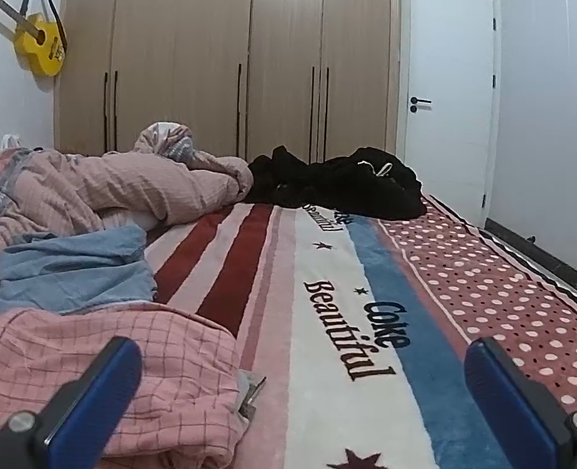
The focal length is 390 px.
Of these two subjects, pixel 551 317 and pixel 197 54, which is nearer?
pixel 551 317

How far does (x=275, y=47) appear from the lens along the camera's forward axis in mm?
1988

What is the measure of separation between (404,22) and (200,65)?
61.16 inches

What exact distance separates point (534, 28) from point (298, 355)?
2.750 m

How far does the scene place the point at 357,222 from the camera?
107.6cm

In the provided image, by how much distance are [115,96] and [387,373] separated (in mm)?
2219

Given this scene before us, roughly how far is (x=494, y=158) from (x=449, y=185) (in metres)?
0.462

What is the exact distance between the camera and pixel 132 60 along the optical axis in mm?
1978

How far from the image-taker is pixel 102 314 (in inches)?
12.80

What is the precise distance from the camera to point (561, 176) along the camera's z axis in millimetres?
1917

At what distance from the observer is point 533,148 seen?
2.203 meters

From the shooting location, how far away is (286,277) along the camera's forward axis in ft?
2.330

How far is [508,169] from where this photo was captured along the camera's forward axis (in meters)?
2.557

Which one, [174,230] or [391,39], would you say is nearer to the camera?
[174,230]

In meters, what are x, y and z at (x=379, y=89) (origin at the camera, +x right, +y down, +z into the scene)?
(0.528, -0.843, 2.077)

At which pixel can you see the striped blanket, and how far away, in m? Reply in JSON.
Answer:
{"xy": [357, 432], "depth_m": 0.334}

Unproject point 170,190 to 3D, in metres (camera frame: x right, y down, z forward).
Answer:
(-0.309, -0.113, 0.969)

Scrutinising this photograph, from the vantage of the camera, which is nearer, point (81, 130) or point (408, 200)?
point (408, 200)
